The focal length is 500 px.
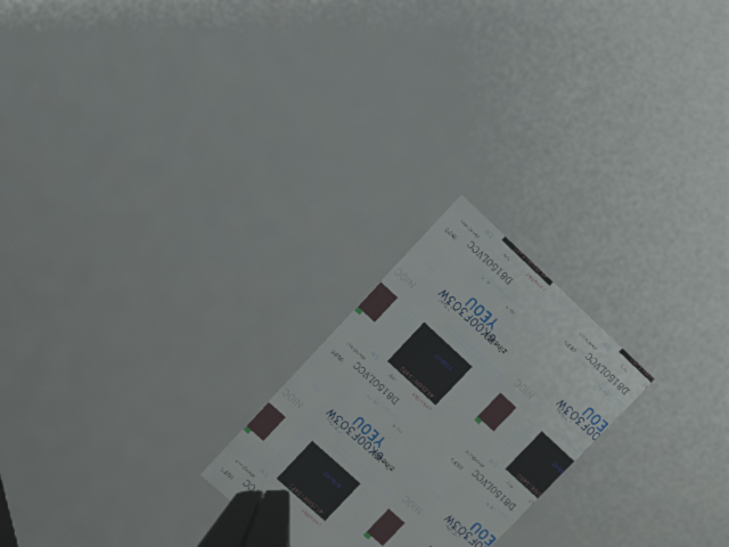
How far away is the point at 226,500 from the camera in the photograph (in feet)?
1.30

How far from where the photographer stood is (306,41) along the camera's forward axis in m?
0.37

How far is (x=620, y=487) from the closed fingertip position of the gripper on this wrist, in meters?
0.38

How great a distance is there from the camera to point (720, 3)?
0.37 metres

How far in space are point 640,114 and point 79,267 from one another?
0.44 metres

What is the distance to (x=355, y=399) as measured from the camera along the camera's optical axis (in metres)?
0.39

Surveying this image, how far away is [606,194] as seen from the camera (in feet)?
1.25

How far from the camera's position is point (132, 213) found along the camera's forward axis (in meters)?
0.38

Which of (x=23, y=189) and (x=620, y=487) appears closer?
(x=23, y=189)

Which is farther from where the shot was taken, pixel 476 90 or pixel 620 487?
pixel 620 487

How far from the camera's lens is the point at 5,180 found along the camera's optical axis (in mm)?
375

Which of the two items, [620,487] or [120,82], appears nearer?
[120,82]

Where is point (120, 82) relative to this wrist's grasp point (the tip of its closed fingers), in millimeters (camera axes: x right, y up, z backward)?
(-156, 195, -248)

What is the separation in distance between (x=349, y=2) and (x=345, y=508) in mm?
385

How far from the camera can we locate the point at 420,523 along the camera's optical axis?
1.313 ft

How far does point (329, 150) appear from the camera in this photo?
1.235ft

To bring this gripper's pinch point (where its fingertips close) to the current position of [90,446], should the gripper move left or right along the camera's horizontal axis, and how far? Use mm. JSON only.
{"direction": "left", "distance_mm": 189}

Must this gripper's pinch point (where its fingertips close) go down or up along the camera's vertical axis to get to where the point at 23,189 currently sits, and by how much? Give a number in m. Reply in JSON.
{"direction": "up", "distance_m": 0.117}

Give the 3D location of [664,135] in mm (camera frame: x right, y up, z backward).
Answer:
(226, 104, -379)

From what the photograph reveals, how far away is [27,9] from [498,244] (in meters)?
0.39

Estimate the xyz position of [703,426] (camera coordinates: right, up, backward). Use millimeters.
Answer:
(268, -121, -398)

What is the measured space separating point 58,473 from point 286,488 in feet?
0.58

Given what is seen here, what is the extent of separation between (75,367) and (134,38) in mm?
251

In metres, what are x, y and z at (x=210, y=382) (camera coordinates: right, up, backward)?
(-0.119, -0.084, -0.389)
